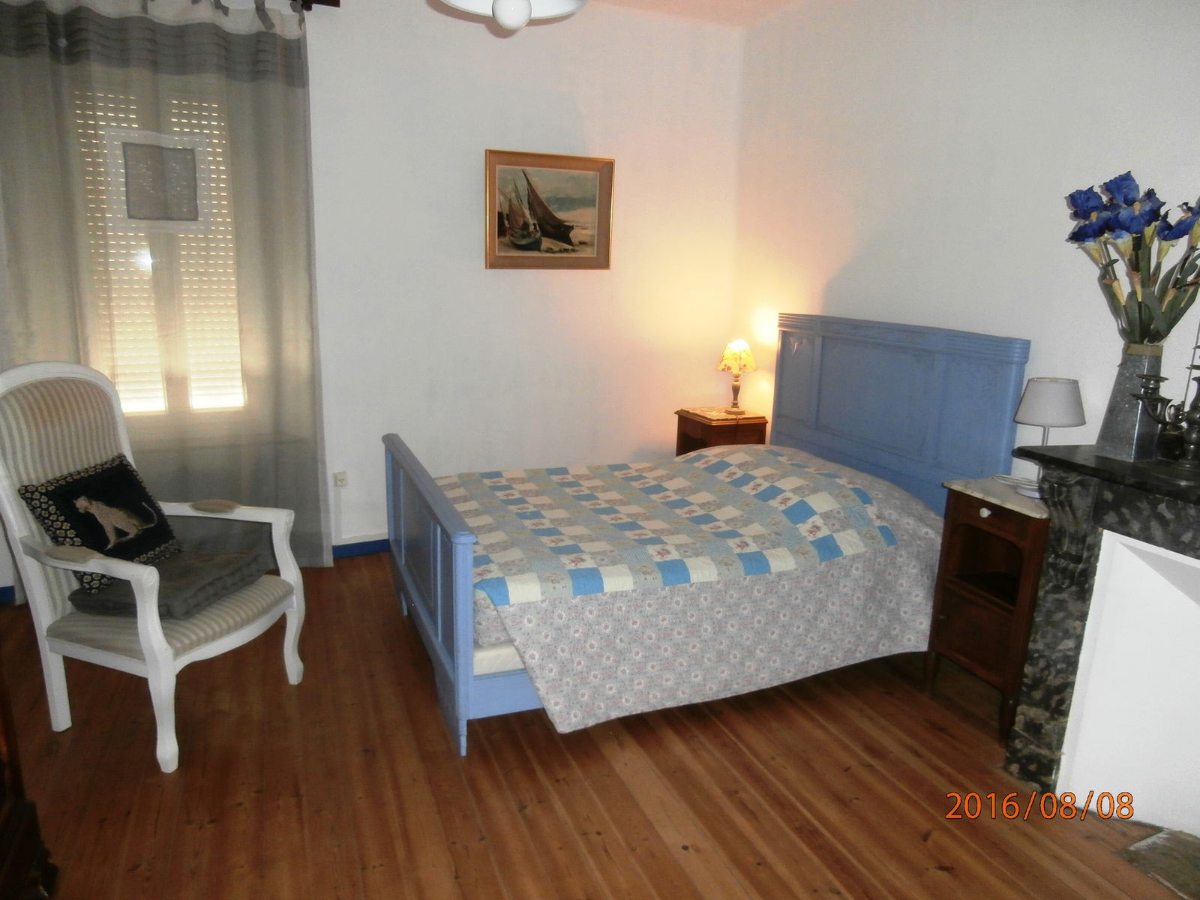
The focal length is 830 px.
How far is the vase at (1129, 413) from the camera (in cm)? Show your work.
Opposite edges: (1139, 344), (1124, 460)
True size ≈ 32.5 cm
Apparent size = √((1139 − 1124)² + (460 − 344)²) = 117 px
Distance = focal length × true size / apparent size = 830 × 32.5 / 117 = 230.6 cm
